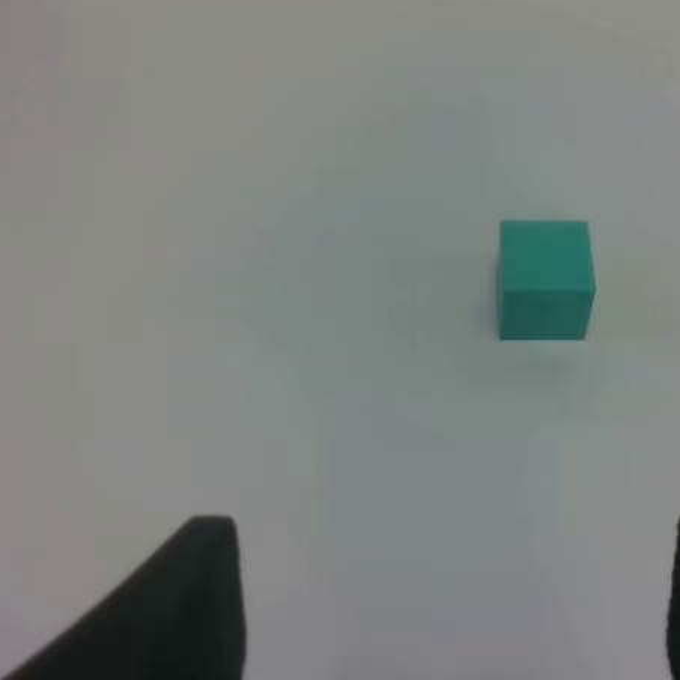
The teal cube has a width of 4.2 centimeters.
